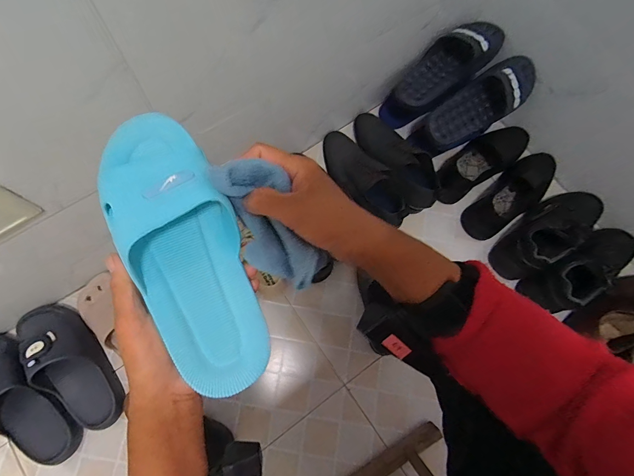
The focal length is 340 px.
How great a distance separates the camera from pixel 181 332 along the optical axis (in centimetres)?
25.5

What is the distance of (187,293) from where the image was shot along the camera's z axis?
0.883ft

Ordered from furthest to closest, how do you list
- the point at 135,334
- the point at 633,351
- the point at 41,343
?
the point at 633,351, the point at 41,343, the point at 135,334

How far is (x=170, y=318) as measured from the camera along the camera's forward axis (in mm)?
256

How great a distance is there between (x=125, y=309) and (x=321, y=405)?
0.598 metres

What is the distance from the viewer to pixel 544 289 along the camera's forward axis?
76.2 cm

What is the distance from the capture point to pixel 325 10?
2.302 ft

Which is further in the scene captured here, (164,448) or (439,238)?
(439,238)

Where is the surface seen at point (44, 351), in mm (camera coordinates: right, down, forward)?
(-522, 216, 607)

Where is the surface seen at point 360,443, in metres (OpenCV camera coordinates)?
(0.089, 0.434, 0.718)

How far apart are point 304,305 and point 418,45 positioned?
657 millimetres

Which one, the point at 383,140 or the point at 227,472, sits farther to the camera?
the point at 383,140

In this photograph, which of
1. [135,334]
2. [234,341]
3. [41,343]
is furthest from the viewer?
[41,343]

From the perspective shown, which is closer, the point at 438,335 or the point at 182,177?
the point at 182,177

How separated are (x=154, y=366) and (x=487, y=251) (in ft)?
2.678

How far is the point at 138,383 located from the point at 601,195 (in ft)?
3.468

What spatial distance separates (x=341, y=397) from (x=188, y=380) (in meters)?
0.574

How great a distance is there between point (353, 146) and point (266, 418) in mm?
656

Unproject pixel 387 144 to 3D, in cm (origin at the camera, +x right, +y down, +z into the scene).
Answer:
(17.4, -23.5, 85.8)

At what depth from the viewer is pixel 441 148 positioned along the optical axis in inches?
31.25

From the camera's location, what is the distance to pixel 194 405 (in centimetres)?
26.1

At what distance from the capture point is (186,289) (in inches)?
10.63

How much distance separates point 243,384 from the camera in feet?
0.841
